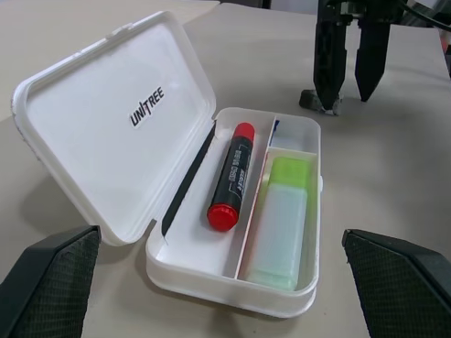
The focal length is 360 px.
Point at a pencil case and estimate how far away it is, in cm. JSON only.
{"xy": [118, 125], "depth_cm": 20.0}
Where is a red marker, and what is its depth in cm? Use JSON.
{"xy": [231, 176], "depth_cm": 23.3}
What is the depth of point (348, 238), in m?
0.104
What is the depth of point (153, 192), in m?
0.215
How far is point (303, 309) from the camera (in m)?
0.169
